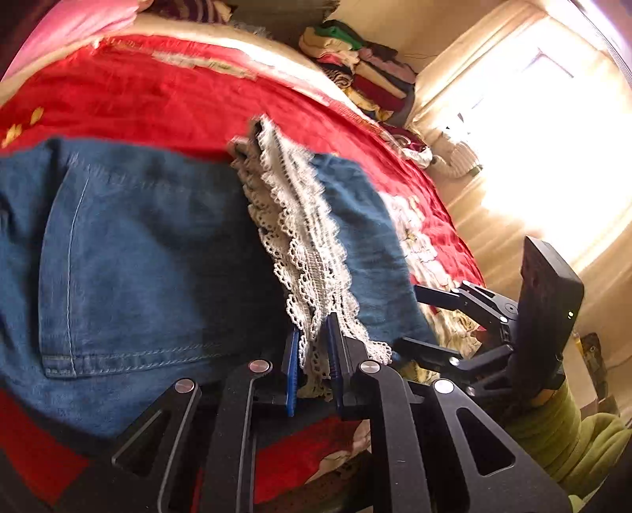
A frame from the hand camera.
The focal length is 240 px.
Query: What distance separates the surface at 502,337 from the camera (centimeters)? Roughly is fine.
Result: 15 cm
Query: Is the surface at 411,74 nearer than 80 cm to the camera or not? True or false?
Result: False
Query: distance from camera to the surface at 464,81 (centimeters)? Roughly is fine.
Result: 117 cm
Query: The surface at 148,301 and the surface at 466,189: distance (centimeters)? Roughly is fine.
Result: 173 cm
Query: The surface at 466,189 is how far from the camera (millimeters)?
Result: 1346 mm
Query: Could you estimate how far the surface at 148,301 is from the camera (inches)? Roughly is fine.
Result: 4 in
